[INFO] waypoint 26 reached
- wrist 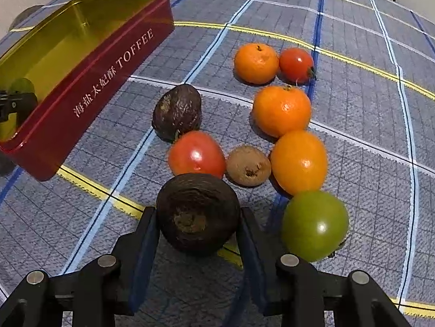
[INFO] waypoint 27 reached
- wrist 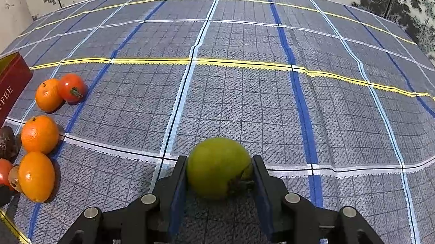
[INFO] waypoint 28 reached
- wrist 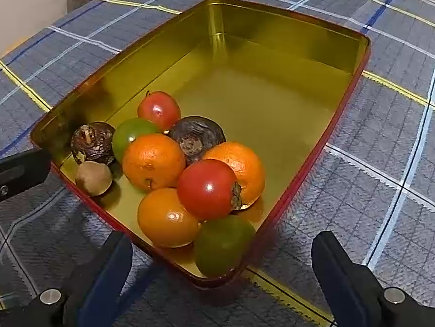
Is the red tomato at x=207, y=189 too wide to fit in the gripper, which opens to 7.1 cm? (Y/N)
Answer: N
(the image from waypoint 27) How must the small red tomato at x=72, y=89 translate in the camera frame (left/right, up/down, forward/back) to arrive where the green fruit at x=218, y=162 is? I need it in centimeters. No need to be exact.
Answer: right 14 cm; down 5 cm; back 5 cm
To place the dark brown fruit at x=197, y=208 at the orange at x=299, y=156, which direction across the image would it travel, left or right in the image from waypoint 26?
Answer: right
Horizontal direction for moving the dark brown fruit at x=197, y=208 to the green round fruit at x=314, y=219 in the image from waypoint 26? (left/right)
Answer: right
